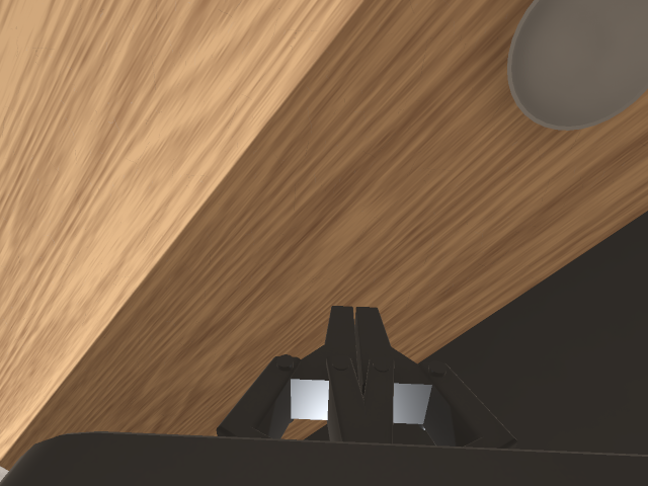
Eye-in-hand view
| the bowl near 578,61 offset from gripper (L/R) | right 19cm |
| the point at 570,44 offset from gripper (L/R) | right 18cm |
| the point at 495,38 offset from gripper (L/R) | right 12cm |
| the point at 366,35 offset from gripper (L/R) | right 2cm |
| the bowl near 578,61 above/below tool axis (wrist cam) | up 9cm |
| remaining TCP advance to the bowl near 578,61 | 22cm |
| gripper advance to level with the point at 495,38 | 23cm |
